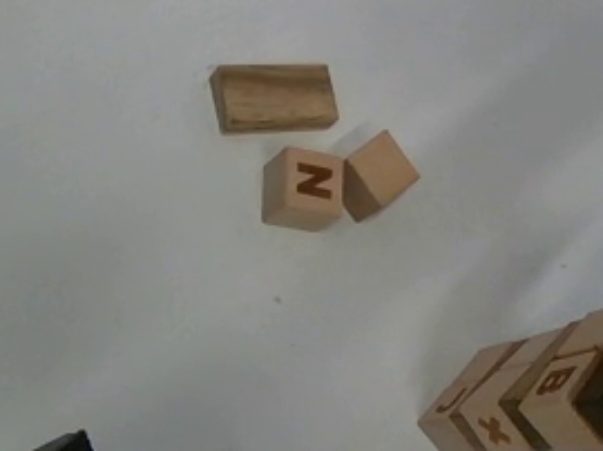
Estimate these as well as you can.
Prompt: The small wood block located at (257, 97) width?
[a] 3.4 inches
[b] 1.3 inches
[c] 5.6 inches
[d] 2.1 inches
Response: b

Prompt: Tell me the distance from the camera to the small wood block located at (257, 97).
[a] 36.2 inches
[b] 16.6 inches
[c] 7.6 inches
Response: b

